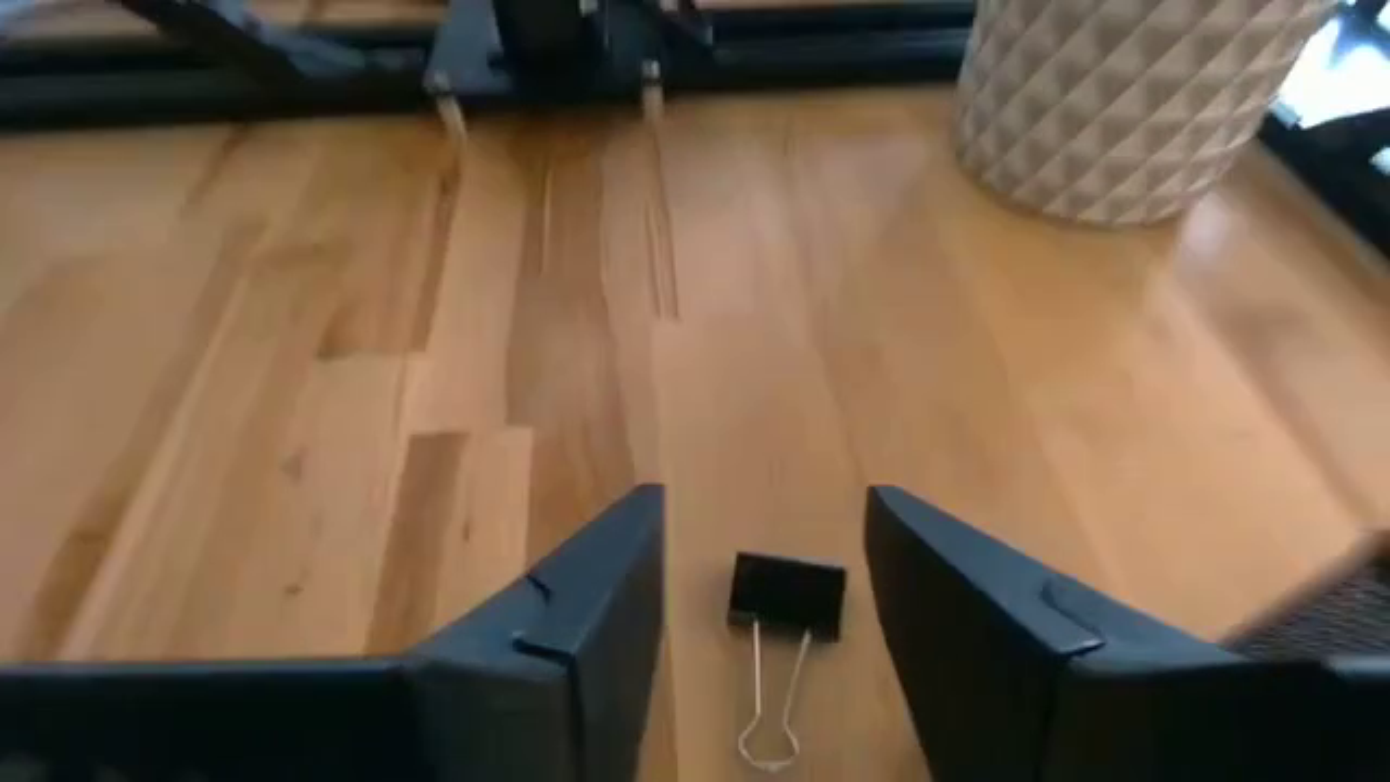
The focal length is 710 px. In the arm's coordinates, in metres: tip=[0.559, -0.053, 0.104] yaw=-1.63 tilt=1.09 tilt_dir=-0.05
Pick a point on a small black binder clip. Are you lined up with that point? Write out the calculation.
Small black binder clip: pixel (785, 591)
Where the gripper would land if it went straight down: (751, 725)
Error right in the image ≈ 0.011 m
Error up in the image ≈ 0.034 m
Image right, in the arm's axes = (cos(yaw), sin(yaw)) = (cos(-1.63), sin(-1.63)) = (-0.059, -0.998)
Image up, in the arm's axes = (-sin(yaw), cos(yaw)) = (0.998, -0.059)
Move = error right × image right + error up × image up = 0.011 × (-0.059, -0.998) + 0.034 × (0.998, -0.059) = (0.033, -0.013) m
Target = tip + move = (0.559, -0.053) + (0.033, -0.013) = (0.592, -0.066) m
Length of the move = √(0.033² + (-0.013)²) = 0.035 m
Lined up (within 0.02 m)? 0.035 ≥ 0.02, so no
